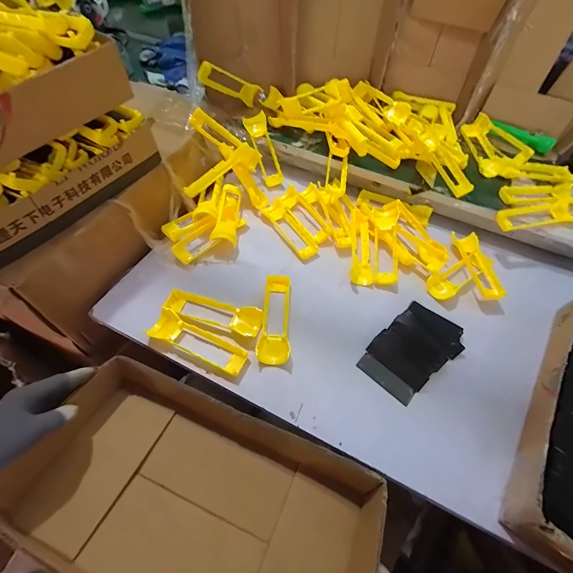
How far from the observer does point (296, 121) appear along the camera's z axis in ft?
2.361

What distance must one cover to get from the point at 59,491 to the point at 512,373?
26.46 inches

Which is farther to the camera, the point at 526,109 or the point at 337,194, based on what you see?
the point at 526,109

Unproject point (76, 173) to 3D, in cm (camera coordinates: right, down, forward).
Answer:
(-30.3, -16.3, 44.7)

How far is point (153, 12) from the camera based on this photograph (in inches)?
49.49

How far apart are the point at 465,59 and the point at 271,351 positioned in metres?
0.874

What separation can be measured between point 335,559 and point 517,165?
840mm

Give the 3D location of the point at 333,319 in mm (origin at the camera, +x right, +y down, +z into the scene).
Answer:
(83, 58, 541)

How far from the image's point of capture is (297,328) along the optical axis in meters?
0.524

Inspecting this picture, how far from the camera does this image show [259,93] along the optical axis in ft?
2.600

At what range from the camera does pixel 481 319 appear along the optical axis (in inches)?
22.29

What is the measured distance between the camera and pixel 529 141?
746 millimetres

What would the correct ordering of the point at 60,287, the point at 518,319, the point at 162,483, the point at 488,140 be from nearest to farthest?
the point at 162,483, the point at 60,287, the point at 518,319, the point at 488,140

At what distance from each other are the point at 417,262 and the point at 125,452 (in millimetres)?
592

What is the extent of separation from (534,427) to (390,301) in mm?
266

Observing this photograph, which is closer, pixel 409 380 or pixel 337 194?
pixel 409 380

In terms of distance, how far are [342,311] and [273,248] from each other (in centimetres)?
19.0

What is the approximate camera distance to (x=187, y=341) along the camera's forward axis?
500 mm

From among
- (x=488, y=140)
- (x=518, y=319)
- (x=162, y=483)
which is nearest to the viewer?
(x=162, y=483)

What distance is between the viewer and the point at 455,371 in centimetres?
50.5

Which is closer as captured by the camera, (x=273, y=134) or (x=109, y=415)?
(x=109, y=415)

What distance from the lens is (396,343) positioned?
1.643ft

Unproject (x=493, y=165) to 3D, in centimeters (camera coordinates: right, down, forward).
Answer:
(47.2, -27.7, 70.5)
